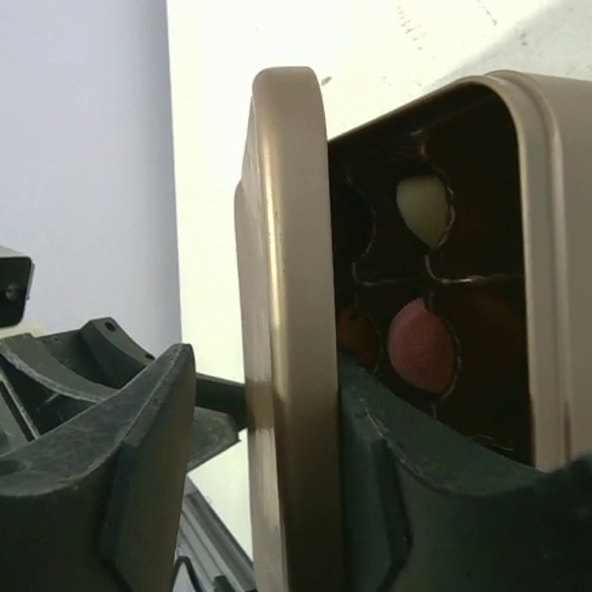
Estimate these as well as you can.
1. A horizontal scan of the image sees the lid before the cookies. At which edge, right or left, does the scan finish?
Right
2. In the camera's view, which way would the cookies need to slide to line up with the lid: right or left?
Left
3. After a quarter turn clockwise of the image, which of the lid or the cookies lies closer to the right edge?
The lid
